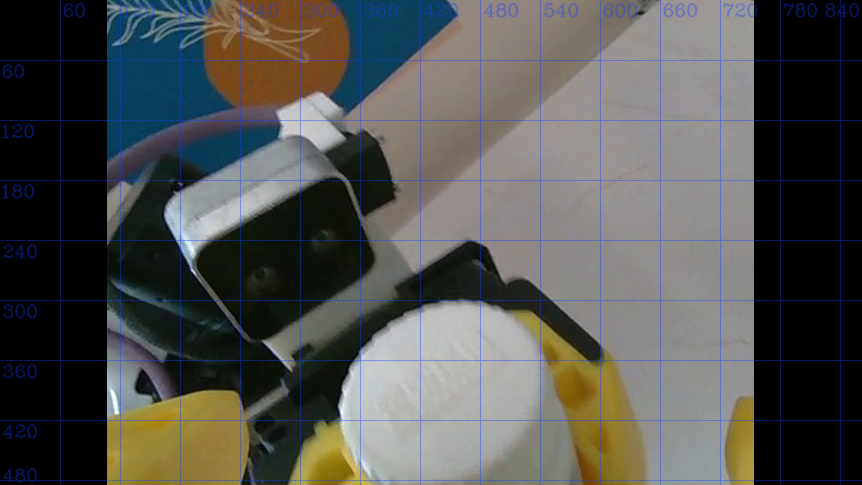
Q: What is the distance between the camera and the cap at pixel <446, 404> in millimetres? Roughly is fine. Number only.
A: 106
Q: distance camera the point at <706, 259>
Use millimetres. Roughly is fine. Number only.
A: 452
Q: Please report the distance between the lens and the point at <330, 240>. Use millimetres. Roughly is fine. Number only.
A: 157
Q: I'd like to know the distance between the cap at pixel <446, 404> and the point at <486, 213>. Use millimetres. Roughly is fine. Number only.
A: 554
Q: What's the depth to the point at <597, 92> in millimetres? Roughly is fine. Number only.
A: 662
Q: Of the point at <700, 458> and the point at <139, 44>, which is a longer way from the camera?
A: point at <139, 44>
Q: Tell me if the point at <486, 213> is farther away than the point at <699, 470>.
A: yep
